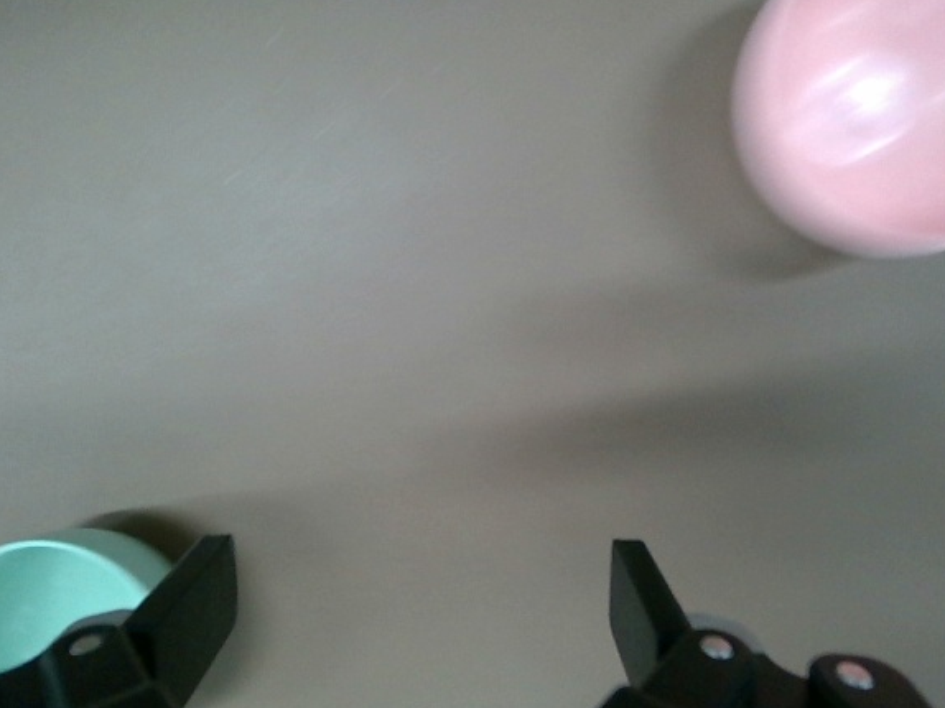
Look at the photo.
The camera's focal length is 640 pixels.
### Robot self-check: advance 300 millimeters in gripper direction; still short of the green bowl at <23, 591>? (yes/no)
No

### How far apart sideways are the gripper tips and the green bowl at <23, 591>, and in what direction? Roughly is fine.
Left by 245 millimeters

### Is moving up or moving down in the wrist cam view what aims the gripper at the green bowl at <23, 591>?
Down

